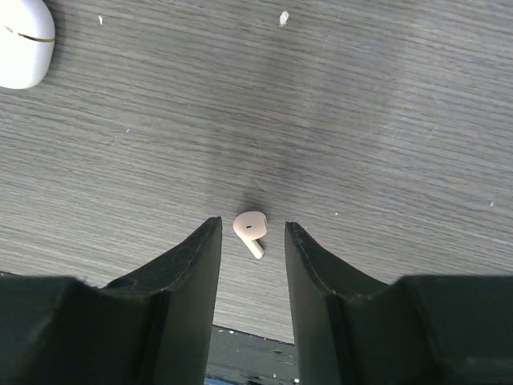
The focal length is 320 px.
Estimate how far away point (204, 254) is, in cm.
10.2
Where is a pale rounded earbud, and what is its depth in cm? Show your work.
Position in the image: (250, 224)
Edges: (243, 241), (266, 222)
Size in pixels = √((266 − 243)² + (241 − 222)²) = 30 px
True size ≈ 1.7 cm
Depth = focal length × true size ÷ size in pixels = 320 × 1.7 ÷ 30 = 18.1 cm
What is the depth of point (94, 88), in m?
0.150
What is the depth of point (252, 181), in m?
0.163
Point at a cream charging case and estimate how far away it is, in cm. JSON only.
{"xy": [27, 27], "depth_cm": 12.3}
